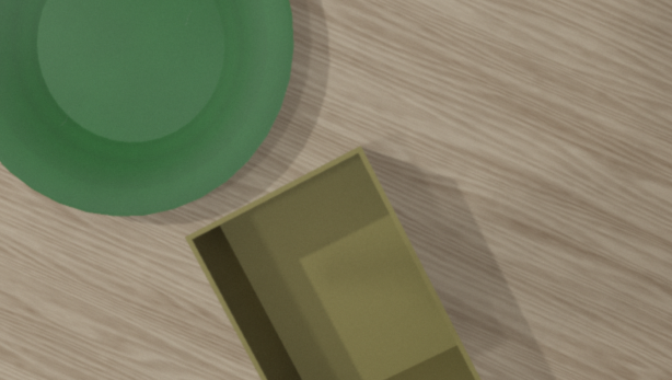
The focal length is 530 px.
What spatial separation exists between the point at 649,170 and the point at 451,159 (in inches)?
4.38

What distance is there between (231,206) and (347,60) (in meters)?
0.109

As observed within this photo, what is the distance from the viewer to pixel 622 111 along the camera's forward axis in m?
0.303

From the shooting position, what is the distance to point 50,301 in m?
0.326

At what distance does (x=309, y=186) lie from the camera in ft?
1.019

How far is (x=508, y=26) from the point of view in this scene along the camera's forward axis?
30.1 cm

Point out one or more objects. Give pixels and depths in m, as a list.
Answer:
- bin [335, 308]: 0.316 m
- plate [120, 58]: 0.308 m

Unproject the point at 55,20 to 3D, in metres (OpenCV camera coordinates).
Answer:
(-0.163, -0.098, 0.308)

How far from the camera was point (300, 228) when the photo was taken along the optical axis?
1.026ft

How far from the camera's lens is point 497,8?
0.987ft

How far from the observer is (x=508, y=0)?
0.985 feet

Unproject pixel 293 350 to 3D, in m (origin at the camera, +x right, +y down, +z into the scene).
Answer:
(-0.025, 0.096, 0.319)

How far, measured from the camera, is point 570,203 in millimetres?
308
